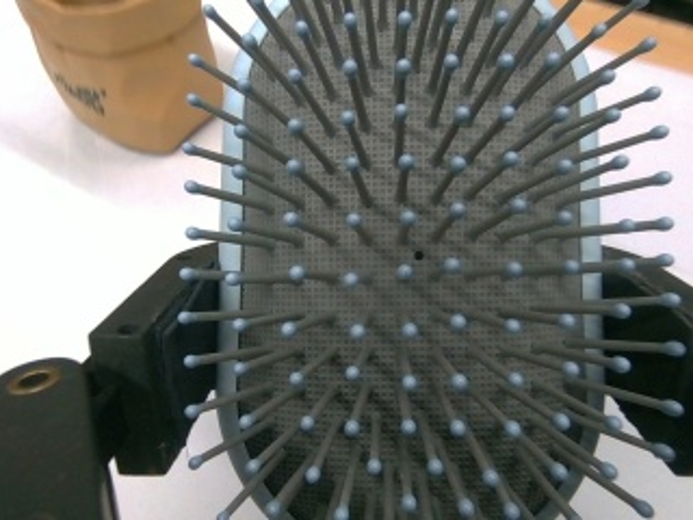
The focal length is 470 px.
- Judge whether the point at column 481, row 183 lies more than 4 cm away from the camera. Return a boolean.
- True
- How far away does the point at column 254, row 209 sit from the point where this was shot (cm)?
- 8.4 cm.
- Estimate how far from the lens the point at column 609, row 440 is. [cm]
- 16.3 cm.
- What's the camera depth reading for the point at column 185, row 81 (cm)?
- 22.5 cm.
